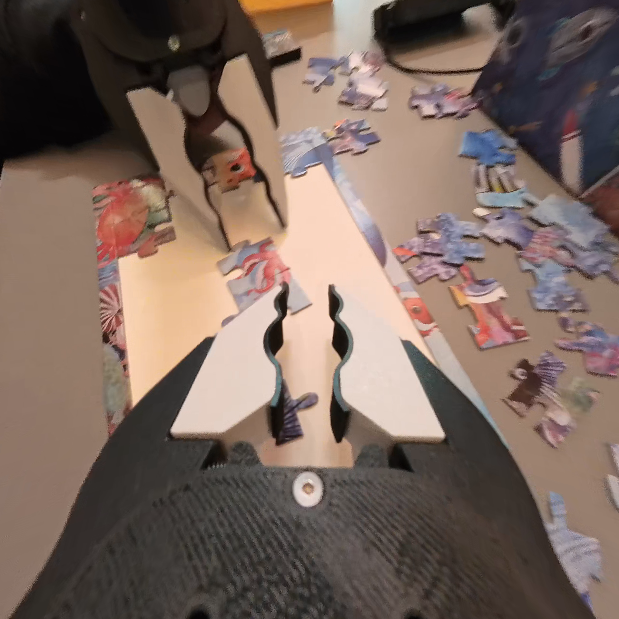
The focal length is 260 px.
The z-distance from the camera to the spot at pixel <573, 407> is 15.3 centimeters.
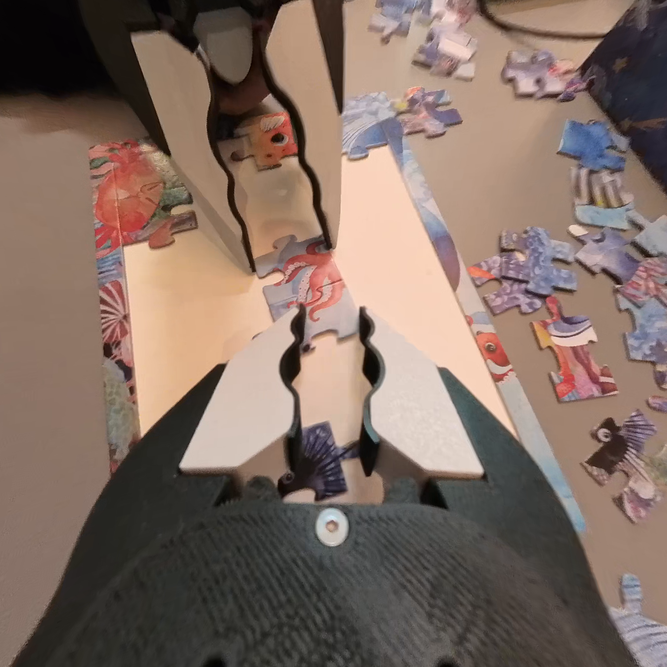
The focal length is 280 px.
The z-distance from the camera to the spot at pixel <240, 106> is 17.6 centimeters.
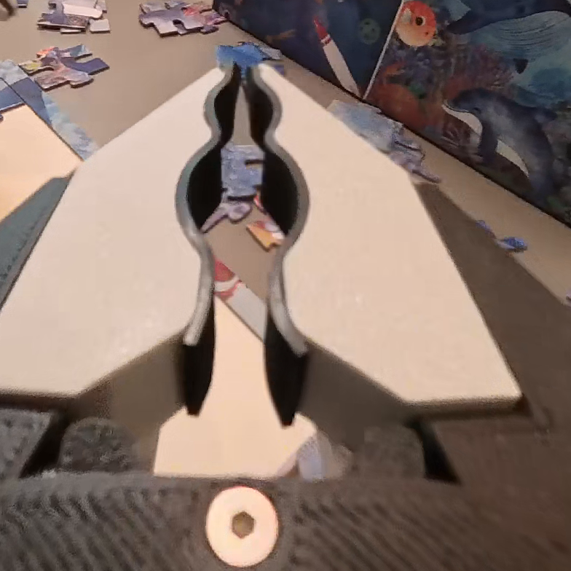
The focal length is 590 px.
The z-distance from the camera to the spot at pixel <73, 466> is 6.3 centimeters.
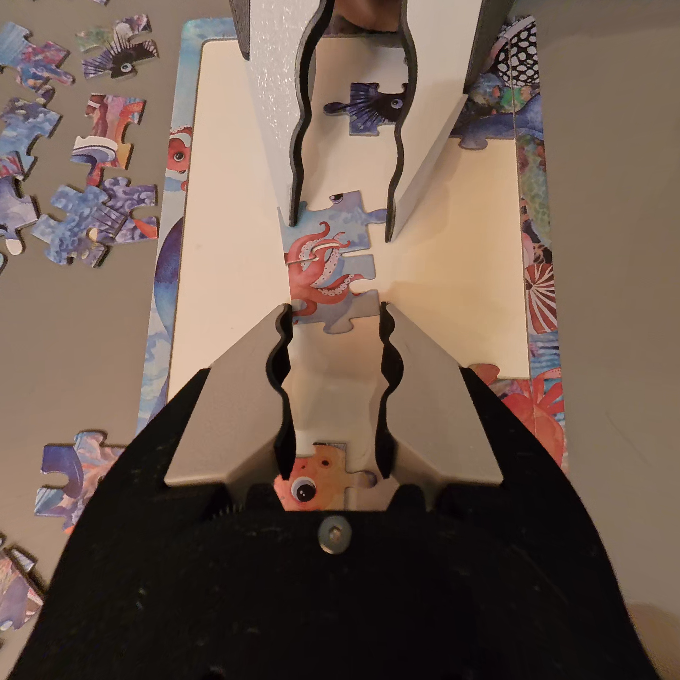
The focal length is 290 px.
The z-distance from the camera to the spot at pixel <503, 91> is 16.7 centimeters.
